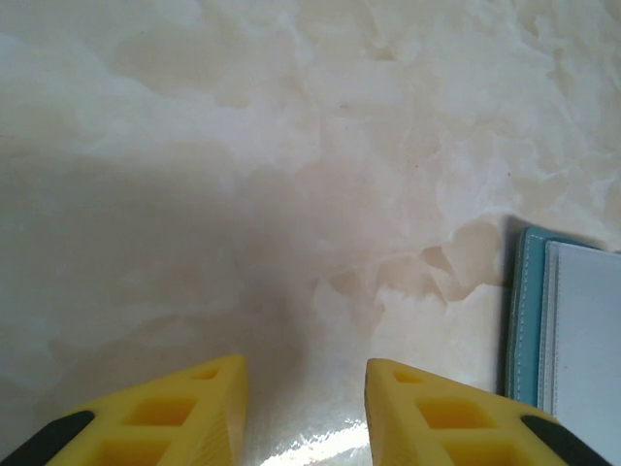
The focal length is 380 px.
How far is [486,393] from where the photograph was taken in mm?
72

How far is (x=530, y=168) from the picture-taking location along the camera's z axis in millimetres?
157

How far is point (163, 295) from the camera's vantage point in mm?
91

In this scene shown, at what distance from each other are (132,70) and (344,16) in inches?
2.69

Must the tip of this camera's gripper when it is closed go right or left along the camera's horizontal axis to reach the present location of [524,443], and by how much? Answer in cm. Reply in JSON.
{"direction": "right", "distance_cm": 3.2}

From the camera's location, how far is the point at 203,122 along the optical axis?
3.86 inches

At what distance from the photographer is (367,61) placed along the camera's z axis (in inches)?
4.84

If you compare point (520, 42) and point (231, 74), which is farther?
point (520, 42)

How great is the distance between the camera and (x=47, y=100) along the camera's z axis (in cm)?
8.3

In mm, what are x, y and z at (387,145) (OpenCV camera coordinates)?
(27, -30, 124)

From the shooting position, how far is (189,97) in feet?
0.32

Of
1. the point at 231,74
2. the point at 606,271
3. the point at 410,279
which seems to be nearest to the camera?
the point at 231,74

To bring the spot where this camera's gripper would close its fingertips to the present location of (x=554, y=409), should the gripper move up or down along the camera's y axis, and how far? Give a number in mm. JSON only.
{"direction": "down", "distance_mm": 29}

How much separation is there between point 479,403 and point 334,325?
0.161ft

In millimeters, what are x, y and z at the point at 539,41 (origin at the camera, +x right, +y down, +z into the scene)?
(103, -86, 166)

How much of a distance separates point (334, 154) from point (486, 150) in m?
0.07

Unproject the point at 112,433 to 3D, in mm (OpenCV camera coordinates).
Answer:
(-29, 30, 58)

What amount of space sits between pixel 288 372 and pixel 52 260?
0.06 metres

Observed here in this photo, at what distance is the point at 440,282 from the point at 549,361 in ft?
0.18

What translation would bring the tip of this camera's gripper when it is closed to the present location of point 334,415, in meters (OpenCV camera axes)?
(0.008, 0.017, 0.015)

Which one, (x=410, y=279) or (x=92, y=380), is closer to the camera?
(x=92, y=380)

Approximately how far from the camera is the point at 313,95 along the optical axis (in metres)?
0.11

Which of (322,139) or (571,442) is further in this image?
(322,139)

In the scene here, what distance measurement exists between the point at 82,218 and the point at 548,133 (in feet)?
0.59

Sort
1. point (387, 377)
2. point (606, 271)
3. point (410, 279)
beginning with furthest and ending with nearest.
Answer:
point (606, 271) → point (410, 279) → point (387, 377)

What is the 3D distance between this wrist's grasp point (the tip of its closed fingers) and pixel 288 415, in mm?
18

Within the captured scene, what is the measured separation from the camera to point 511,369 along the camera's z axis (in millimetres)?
135
